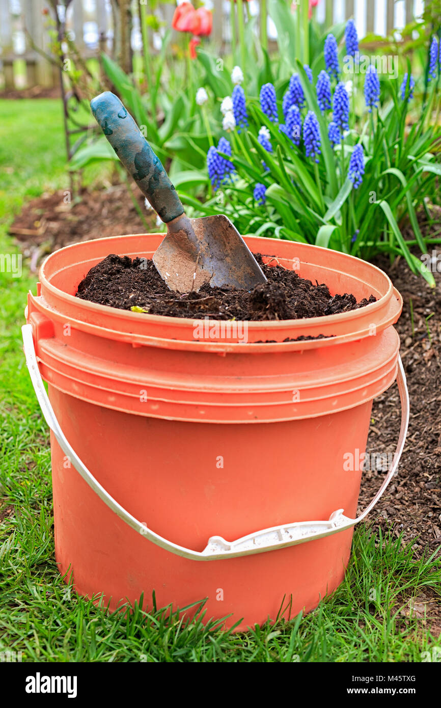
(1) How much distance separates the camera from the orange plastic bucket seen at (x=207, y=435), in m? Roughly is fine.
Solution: 0.76 m
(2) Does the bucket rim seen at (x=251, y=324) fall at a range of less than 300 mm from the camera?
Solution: No
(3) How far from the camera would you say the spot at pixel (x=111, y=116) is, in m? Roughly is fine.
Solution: 0.78 m
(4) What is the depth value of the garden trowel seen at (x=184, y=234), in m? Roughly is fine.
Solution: 0.90 m
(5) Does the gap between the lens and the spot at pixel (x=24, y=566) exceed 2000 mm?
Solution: No
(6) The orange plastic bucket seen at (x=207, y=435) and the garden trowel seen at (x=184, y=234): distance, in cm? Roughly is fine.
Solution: 23 cm
